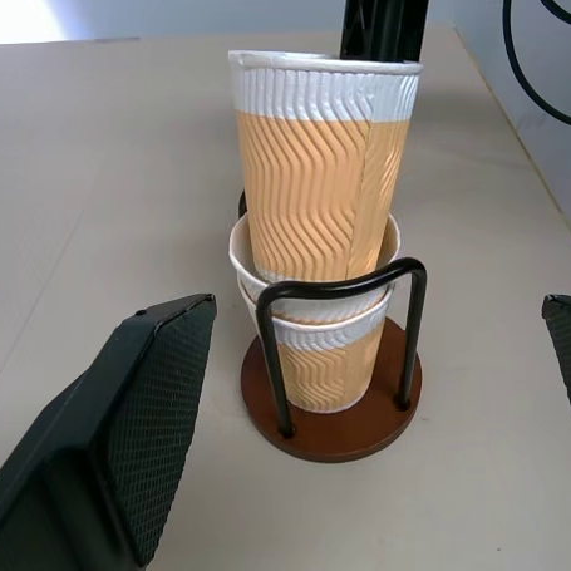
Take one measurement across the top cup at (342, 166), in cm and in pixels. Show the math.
Real size: about 5.7 cm
Edges: (244, 166), (398, 166)
Size in the image = 398 - 244 = 154 px
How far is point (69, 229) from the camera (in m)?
0.418
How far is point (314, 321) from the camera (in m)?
0.209
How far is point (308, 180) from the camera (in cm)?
17.3
